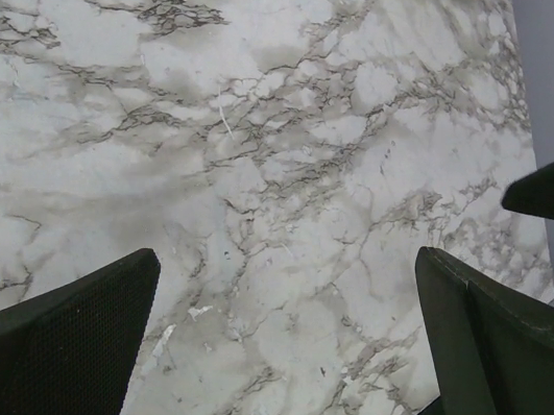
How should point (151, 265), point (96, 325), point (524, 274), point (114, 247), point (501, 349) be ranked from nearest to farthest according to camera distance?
point (501, 349) < point (96, 325) < point (151, 265) < point (114, 247) < point (524, 274)

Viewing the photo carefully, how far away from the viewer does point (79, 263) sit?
263 mm

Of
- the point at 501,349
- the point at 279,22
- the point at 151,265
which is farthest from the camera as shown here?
the point at 279,22

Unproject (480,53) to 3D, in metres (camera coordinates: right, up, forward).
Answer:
(0.279, 0.211, 0.595)

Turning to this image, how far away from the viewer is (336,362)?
0.382 metres

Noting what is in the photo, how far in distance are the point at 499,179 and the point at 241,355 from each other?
457 millimetres

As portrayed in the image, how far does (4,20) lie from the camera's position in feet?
0.812

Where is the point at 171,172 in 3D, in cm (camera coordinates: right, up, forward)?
(-6.8, 2.3, 30.1)

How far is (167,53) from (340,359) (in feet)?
0.911

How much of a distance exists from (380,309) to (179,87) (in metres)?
0.268

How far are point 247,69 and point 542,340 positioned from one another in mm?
310

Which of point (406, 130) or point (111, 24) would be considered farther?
point (406, 130)

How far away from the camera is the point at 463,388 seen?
105 mm

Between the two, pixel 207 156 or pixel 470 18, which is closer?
pixel 207 156

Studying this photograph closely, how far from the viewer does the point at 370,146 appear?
43.3 cm

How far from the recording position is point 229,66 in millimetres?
336

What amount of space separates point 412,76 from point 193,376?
0.377 metres

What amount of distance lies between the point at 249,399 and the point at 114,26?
10.47 inches

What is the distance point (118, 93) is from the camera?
11.15 inches

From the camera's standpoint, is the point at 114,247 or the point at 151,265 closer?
the point at 151,265

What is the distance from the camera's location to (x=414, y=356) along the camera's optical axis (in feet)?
1.483

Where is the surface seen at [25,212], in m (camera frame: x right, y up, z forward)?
(-0.133, -0.002, 0.248)

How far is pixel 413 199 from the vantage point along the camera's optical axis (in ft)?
1.543
